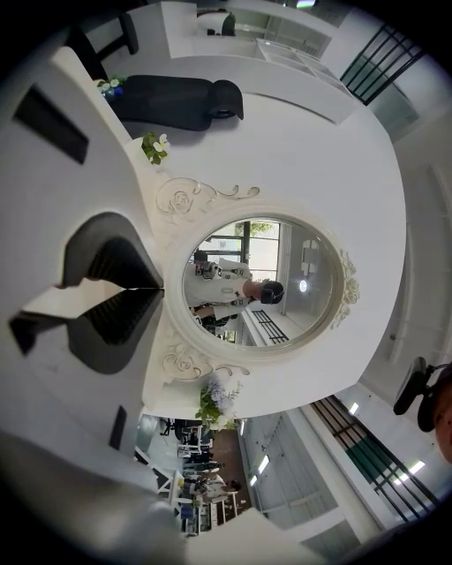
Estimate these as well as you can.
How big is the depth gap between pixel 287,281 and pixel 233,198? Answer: 0.091 m
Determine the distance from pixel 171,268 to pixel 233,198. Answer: 0.267 m
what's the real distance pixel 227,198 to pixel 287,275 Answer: 0.308 m
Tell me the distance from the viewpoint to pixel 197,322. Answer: 0.407 m
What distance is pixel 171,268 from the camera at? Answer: 0.357 m
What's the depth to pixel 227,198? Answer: 0.344 m
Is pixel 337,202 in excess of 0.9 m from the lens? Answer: no
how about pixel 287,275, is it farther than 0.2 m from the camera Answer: yes
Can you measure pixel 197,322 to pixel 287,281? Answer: 0.329 m
